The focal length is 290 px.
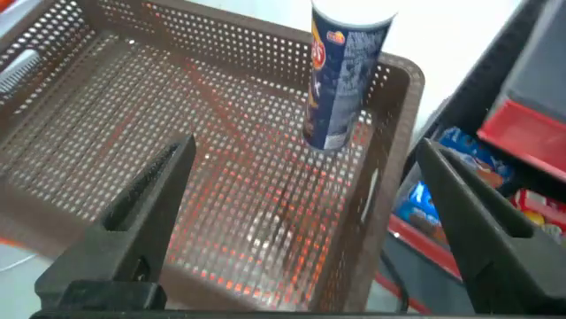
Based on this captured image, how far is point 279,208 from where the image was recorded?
36.4cm

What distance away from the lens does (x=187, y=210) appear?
374 mm
